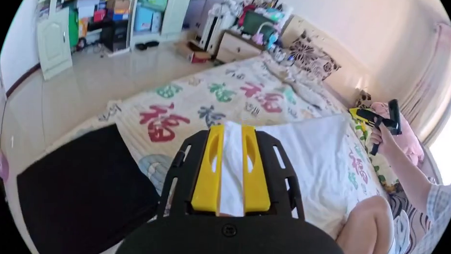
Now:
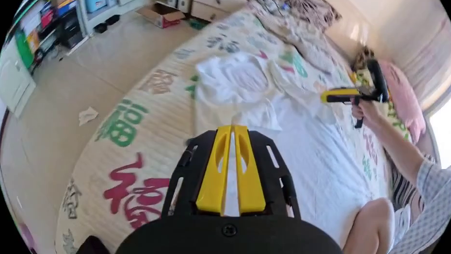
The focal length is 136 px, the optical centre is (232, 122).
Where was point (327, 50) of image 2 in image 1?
[323, 93]
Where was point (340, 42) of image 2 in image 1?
[339, 89]
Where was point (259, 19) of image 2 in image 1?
[266, 65]
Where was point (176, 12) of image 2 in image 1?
[205, 53]
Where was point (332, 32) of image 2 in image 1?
[331, 80]
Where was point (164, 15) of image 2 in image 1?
[195, 52]
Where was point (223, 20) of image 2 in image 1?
[239, 61]
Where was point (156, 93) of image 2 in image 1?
[190, 85]
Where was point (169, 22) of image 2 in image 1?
[198, 59]
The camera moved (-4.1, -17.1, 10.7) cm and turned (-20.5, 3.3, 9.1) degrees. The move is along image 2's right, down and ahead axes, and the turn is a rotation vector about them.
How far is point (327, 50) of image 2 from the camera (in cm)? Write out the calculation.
Match in image 1: (323, 93)
Lens distortion: too large to triangulate
Depth by eye: about 75.5 cm
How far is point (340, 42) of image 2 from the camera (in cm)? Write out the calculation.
Match in image 1: (339, 89)
Lens distortion: too large to triangulate
Depth by eye: about 103.0 cm
